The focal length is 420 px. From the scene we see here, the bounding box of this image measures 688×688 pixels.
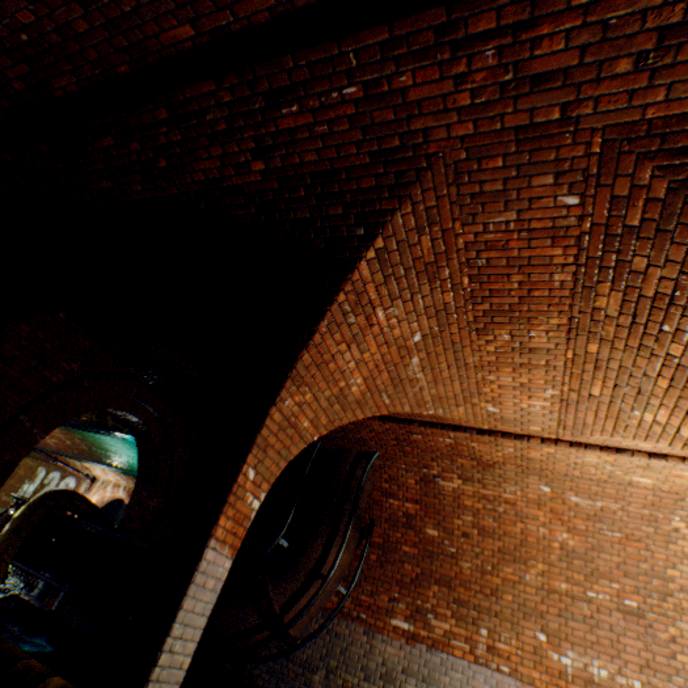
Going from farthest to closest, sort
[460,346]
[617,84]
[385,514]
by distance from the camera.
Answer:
[385,514] → [460,346] → [617,84]

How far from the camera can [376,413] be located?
5210 mm

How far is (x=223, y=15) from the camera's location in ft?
8.03

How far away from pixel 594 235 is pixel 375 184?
63.6 inches

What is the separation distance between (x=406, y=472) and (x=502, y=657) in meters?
2.82

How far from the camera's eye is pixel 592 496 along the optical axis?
20.7 ft

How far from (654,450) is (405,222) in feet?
13.8

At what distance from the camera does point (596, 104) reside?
2.34 m

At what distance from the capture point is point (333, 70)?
2515 millimetres

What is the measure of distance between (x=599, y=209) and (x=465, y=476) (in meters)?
5.11

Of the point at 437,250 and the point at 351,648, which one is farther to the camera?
the point at 351,648

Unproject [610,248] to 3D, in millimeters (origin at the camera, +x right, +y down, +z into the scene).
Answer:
(1905, -703, 3128)

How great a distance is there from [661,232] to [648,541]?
5.29 m

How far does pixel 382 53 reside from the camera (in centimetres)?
237

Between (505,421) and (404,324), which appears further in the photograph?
(505,421)

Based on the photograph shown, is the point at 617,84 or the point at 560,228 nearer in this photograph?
the point at 617,84

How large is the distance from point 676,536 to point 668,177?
559 cm

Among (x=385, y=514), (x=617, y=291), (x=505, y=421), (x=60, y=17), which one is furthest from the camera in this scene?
(x=385, y=514)

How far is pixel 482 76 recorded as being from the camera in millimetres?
2353

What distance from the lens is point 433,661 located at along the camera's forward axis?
268 inches

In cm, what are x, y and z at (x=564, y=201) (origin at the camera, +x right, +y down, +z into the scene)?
(151, -100, 297)

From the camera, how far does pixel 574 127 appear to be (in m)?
2.46

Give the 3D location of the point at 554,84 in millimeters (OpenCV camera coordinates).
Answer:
(1147, -1427, 2304)
